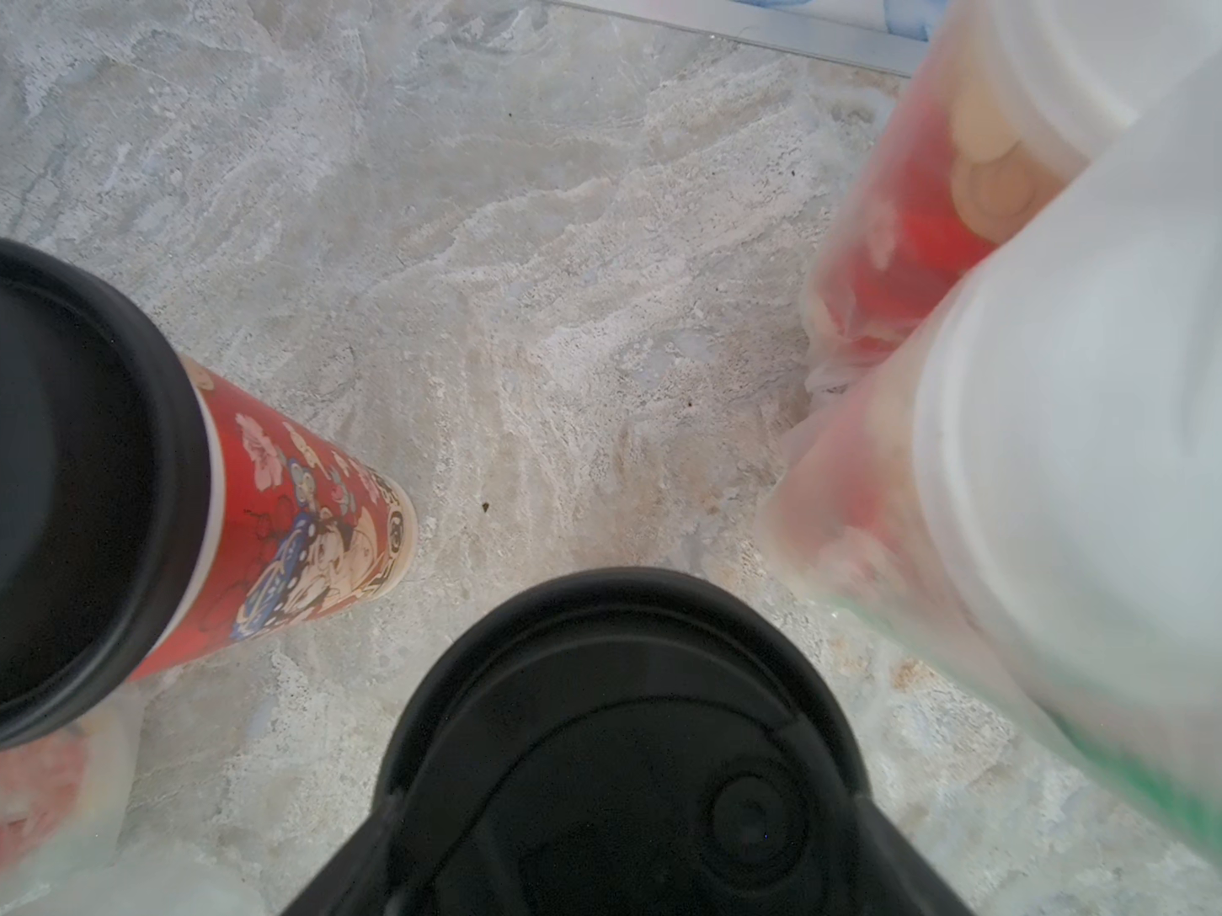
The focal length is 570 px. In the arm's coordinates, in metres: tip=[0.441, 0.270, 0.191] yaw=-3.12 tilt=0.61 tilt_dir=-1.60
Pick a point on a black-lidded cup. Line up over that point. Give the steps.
Black-lidded cup: at (619, 787)
Where the gripper would land: (642, 828)
Offset right in the picture ≈ -0.004 m
Offset up in the picture ≈ 0.009 m
Picture right, in the arm's axes = (cos(yaw), sin(yaw)) = (cos(-3.12), sin(-3.12)) = (-1.000, -0.022)
Picture up, in the arm's axes = (-sin(yaw), cos(yaw)) = (0.022, -1.000)
Move = offset right · picture right + offset up · picture up = -0.004 · (-1.000, -0.022) + 0.009 · (0.022, -1.000) = (0.004, -0.009) m
New position = tip + move = (0.441, 0.270) + (0.004, -0.009) = (0.445, 0.261) m
Length of the move = √(0.004² + (-0.009)²) = 0.010 m
Lined up before moving (within 0.02 m)? 0.010 < 0.02, so yes
